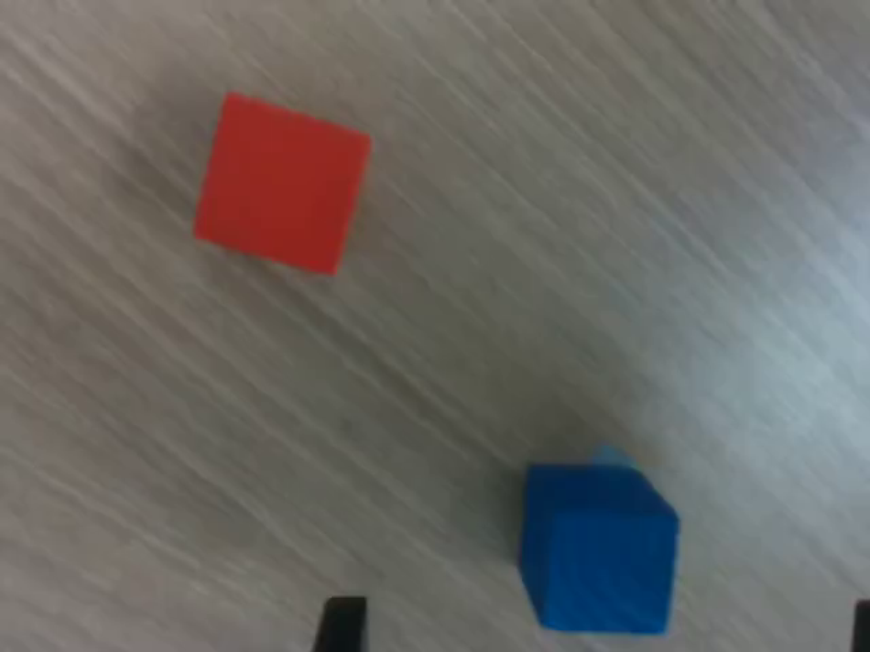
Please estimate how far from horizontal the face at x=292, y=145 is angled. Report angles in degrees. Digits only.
2
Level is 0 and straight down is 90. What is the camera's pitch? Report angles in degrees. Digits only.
78
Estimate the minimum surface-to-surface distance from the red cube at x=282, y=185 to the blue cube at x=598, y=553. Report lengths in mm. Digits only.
61
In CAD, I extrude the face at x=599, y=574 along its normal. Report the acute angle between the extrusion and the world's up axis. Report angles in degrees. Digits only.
1
